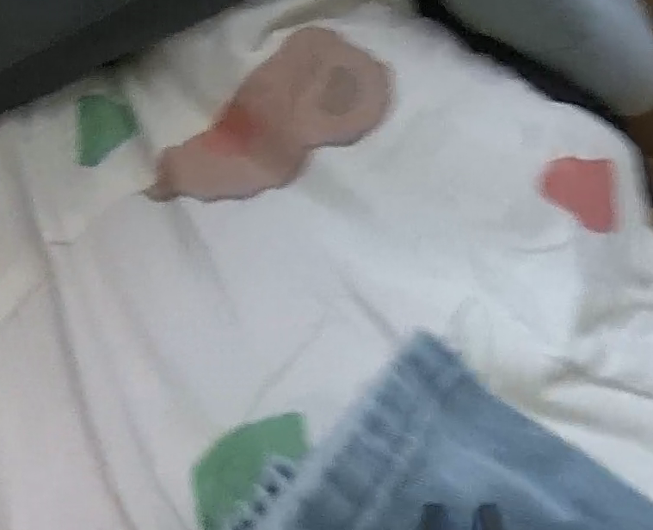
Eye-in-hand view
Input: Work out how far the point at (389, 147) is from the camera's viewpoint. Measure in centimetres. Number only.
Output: 29.3
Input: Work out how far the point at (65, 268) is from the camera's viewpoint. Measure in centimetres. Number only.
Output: 21.2
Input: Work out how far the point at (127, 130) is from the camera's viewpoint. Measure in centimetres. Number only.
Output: 27.1
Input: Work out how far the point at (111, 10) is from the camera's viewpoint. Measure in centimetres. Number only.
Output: 25.8
